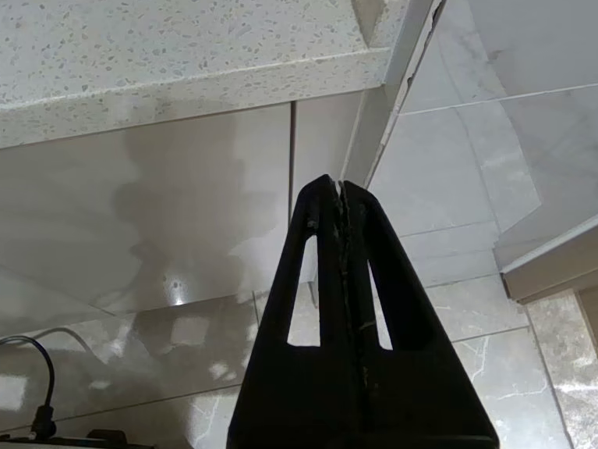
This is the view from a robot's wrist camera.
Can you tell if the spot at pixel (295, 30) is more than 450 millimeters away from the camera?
No

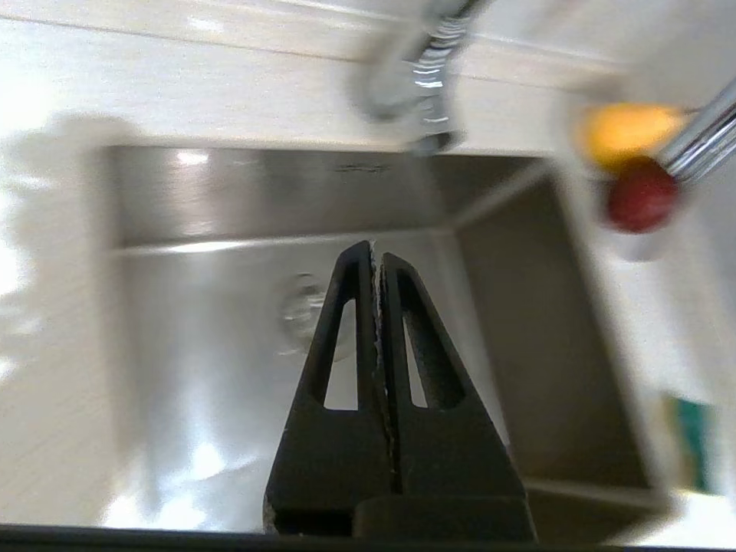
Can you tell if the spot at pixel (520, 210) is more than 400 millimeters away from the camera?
Yes

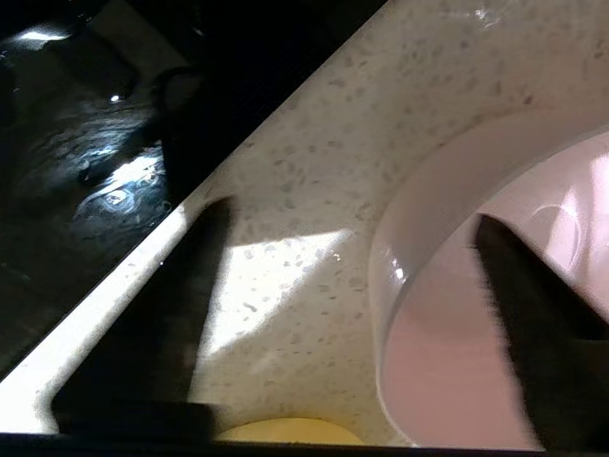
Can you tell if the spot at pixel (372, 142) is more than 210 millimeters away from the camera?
No

